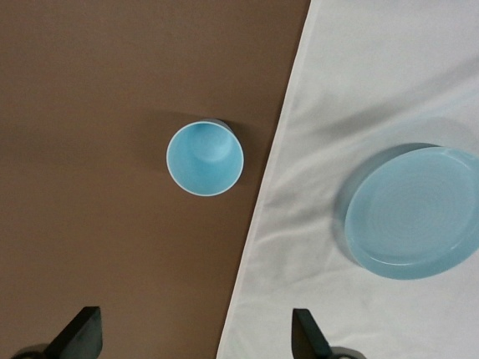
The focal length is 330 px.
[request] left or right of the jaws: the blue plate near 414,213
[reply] Right, I think.
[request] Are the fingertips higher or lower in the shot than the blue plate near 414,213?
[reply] In the shot, the fingertips appear lower than the blue plate near 414,213.
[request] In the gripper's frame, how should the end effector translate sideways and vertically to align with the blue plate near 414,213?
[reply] You'd move 0.269 m right and 0.027 m up.
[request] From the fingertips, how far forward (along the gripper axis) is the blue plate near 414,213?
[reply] 0.261 m along the approach axis.
